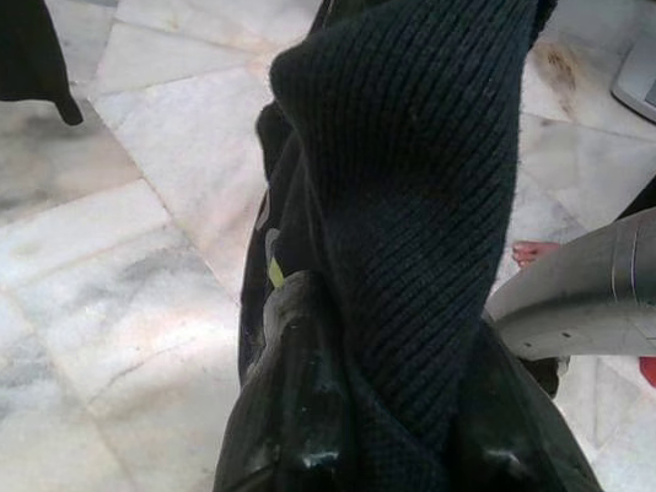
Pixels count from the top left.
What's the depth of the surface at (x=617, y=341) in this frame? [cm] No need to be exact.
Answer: About 35 cm
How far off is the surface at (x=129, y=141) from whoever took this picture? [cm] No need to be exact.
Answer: About 95 cm
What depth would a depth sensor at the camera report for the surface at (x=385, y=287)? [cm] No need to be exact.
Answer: About 6 cm
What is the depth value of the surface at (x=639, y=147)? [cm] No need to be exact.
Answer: About 108 cm
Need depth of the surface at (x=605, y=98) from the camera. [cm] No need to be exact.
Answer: About 114 cm
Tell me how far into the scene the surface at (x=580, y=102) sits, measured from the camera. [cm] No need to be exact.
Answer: About 112 cm
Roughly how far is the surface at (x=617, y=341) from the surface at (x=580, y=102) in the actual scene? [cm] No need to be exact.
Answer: About 94 cm
